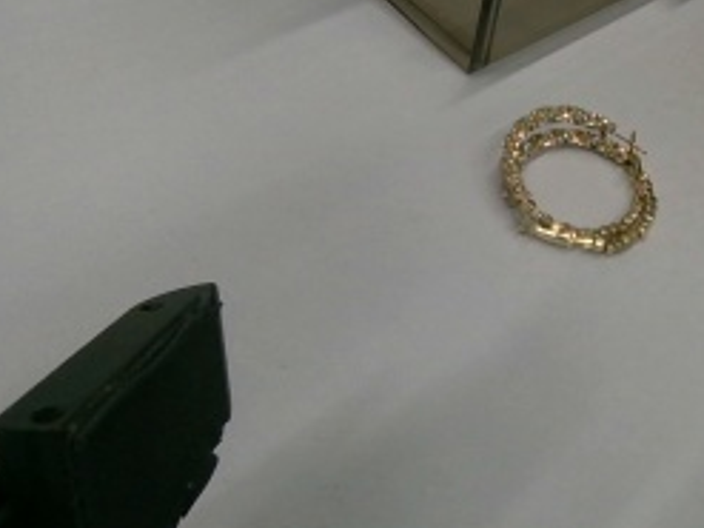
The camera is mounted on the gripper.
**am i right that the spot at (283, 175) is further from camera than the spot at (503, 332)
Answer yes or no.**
Yes

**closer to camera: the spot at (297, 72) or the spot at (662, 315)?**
From the camera's viewpoint, the closer of the spot at (297, 72) and the spot at (662, 315) is the spot at (662, 315).

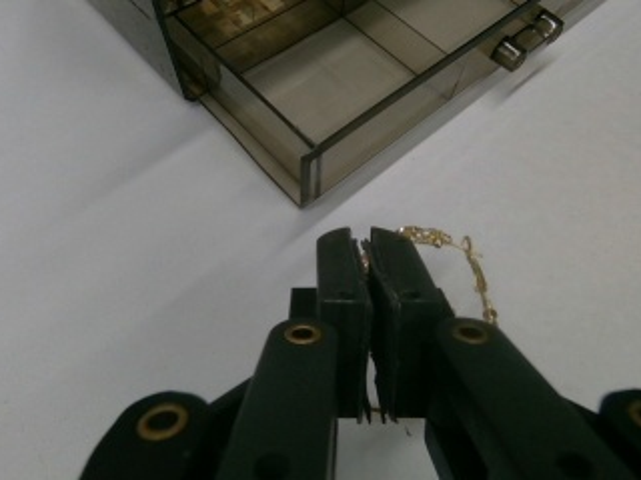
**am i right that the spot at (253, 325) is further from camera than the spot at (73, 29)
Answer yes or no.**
No

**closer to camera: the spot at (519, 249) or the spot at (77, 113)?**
From the camera's viewpoint, the closer of the spot at (519, 249) and the spot at (77, 113) is the spot at (519, 249).

